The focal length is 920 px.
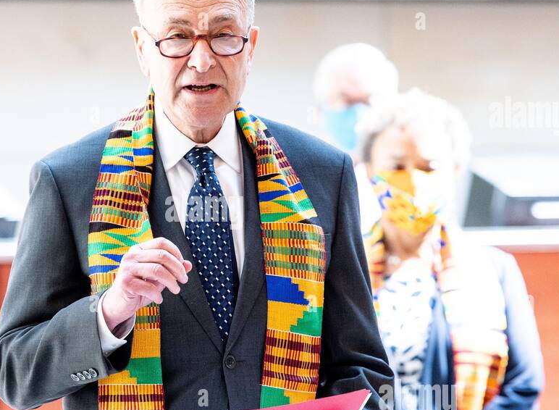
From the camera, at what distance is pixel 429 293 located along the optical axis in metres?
3.27

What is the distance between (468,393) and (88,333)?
78.9 inches

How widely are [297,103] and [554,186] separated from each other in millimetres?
1494

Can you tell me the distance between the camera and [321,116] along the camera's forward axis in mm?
3756

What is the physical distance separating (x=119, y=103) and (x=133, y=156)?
318 cm

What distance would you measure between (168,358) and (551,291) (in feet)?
8.03

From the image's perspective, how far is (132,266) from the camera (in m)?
1.41

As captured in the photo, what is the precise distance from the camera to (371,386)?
1.74 metres

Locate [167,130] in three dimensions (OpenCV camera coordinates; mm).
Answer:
(-219, -147, 1787)

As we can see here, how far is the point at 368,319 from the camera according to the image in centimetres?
180

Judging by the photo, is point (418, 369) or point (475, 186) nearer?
point (418, 369)

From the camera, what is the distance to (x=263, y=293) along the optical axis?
1.73 m

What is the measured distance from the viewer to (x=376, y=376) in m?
1.74

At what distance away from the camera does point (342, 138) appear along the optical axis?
364 cm

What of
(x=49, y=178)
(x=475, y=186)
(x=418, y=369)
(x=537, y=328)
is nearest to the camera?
(x=49, y=178)

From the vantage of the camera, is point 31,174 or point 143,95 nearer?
point 31,174

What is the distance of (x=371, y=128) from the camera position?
11.2 feet

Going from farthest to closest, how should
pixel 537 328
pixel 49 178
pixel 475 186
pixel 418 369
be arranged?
1. pixel 475 186
2. pixel 537 328
3. pixel 418 369
4. pixel 49 178

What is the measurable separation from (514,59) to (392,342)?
2424 mm

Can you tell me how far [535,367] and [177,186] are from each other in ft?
6.62

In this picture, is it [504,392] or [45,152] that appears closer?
[504,392]

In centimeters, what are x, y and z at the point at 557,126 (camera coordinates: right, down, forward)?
(162, -45, 552)

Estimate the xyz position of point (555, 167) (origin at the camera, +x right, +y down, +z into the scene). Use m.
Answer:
(1.32, -0.18, 4.54)
